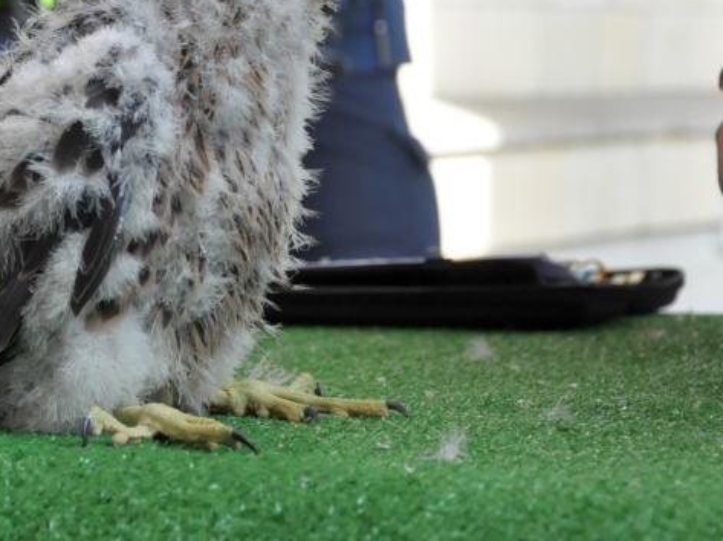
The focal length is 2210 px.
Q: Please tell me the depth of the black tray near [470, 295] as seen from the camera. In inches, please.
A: 47.7 in
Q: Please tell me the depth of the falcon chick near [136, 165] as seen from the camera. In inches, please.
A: 34.2 in
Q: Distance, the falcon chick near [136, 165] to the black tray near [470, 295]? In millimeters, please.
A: 401 mm
